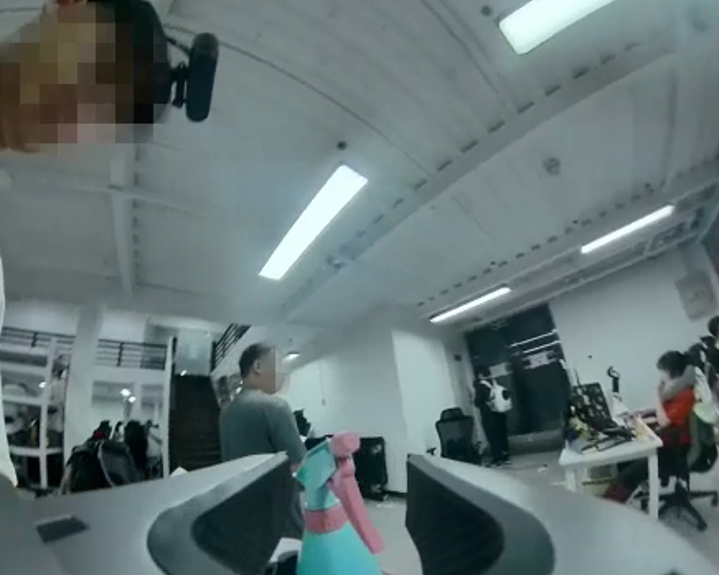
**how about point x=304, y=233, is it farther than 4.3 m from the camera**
no

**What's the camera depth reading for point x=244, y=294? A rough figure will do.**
3.2 m

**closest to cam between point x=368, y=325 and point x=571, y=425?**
point x=571, y=425

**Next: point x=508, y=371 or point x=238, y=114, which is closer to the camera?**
point x=238, y=114

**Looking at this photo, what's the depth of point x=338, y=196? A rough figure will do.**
1.6 m

